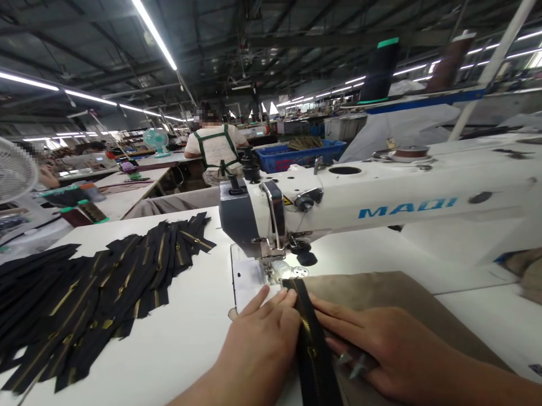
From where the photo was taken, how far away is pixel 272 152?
177.2 cm

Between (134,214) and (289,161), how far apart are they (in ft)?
3.991

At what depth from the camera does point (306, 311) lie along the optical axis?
244mm

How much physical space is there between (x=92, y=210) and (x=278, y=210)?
840mm

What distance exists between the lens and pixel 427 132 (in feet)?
2.712

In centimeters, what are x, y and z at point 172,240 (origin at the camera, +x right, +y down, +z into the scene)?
(-22.2, 11.5, 36.7)

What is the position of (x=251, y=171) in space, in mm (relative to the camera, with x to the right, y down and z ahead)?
(-22, -45, 192)

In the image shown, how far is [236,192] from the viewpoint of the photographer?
0.173 meters

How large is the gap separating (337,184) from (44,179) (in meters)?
2.463

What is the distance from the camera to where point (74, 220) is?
519 mm

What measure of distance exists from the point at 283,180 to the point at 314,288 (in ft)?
0.735

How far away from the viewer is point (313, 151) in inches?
60.21

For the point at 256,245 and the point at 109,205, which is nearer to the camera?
the point at 256,245

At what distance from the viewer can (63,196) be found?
743mm

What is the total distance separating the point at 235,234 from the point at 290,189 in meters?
0.084

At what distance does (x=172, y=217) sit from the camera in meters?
0.489

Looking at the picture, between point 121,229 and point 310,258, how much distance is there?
54.6 centimetres

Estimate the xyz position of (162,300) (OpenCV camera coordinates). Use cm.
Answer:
(-17.5, 21.2, 25.9)

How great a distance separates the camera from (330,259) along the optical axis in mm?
339
